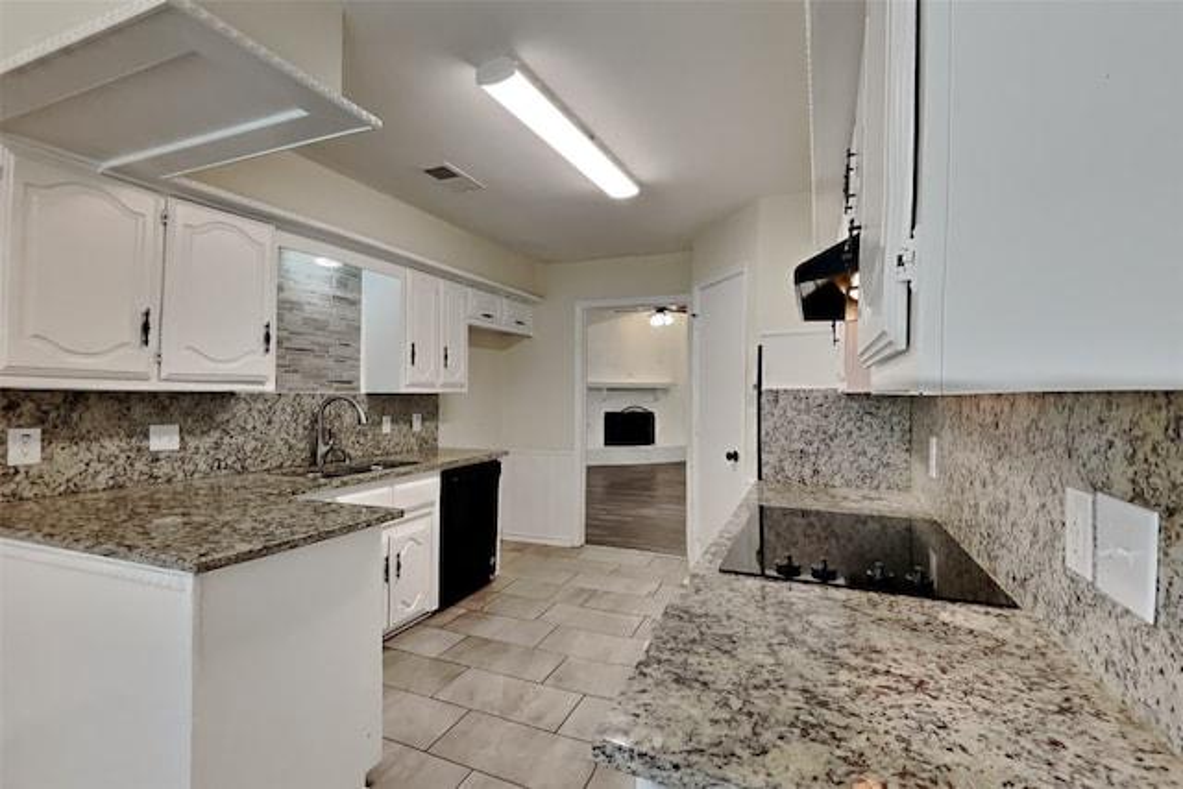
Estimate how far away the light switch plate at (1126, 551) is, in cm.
68.0
